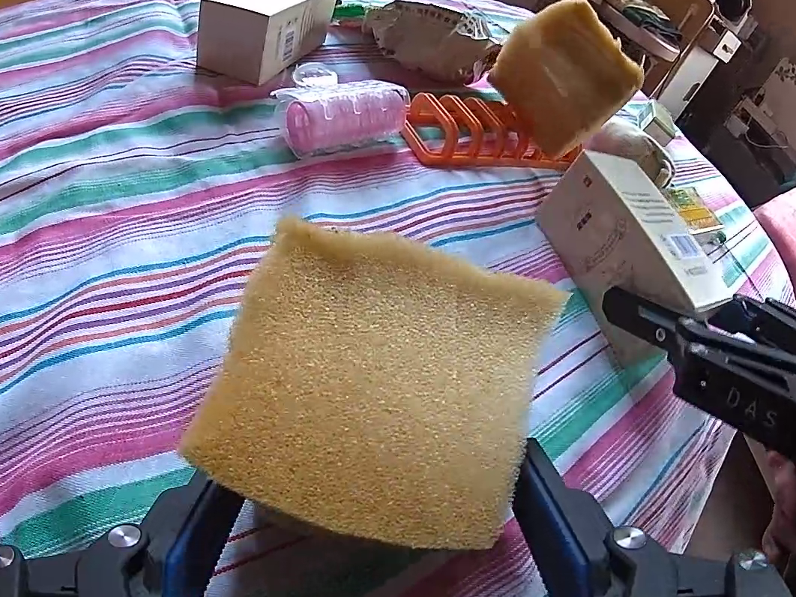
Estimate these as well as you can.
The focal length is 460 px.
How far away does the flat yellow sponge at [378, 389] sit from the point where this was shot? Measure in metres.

It's roughly 0.091 m from the lens.

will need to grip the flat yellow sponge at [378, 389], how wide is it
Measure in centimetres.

Around 6.6 cm, I'd say.

